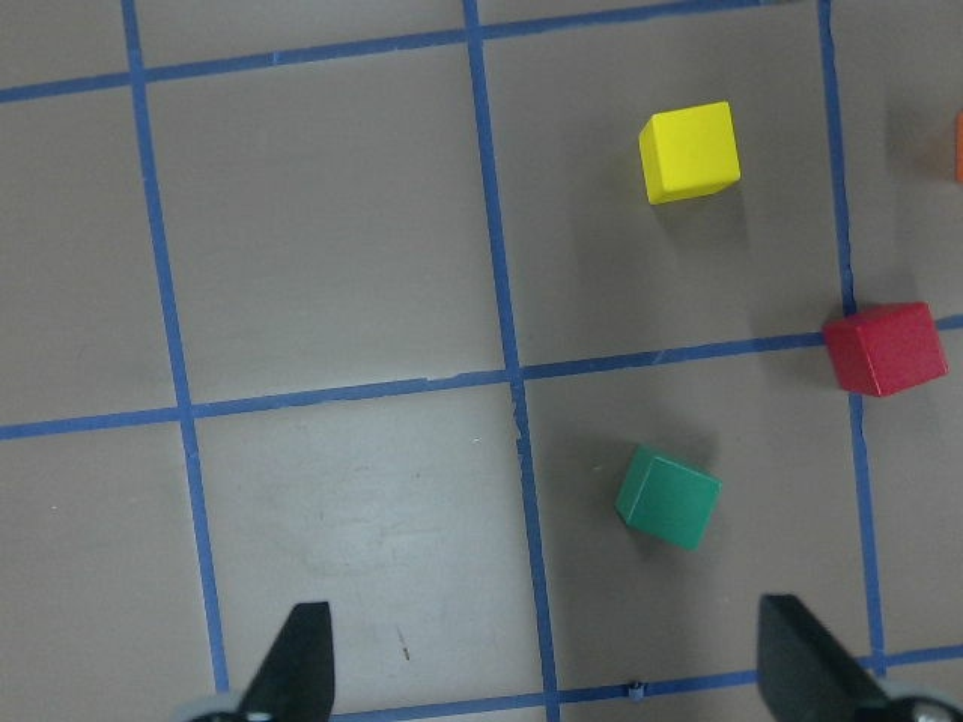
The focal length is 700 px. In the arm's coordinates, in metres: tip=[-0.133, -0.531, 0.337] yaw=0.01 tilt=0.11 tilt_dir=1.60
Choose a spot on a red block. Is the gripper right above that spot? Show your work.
Red block: pixel (884, 349)
Spot straight below the gripper: (508, 440)
Gap right in the image: about 0.242 m
Gap up in the image: about 0.060 m
Image right, in the arm's axes = (cos(yaw), sin(yaw)) = (cos(0.01), sin(0.01)) = (1.000, 0.010)
Image up, in the arm's axes = (-sin(yaw), cos(yaw)) = (-0.010, 1.000)
Move = gap right * image right + gap up * image up = 0.242 * (1.000, 0.010) + 0.060 * (-0.010, 1.000) = (0.241, 0.062) m
New position = tip + move = (-0.133, -0.531) + (0.241, 0.062) = (0.108, -0.469) m
Distance to move = sqrt(0.241^2 + 0.062^2) = 0.249 m
Lined up (within 0.02 m)? 0.249 >= 0.02, so no
